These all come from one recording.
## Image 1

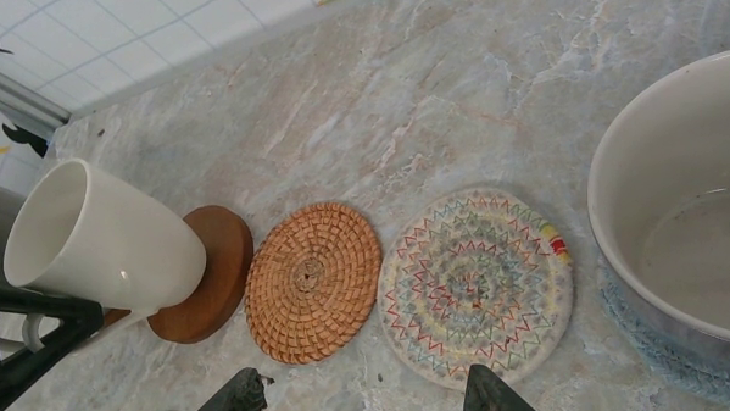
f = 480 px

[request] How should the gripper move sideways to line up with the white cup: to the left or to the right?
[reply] Left
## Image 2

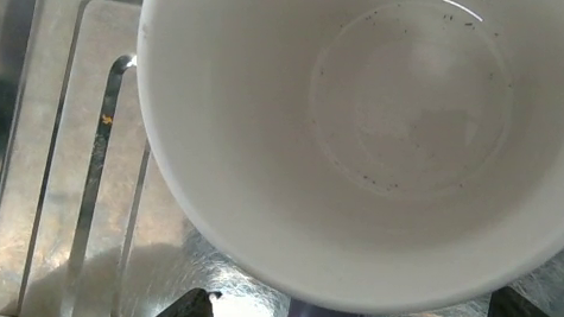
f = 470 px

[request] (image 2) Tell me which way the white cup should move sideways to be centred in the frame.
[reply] Left
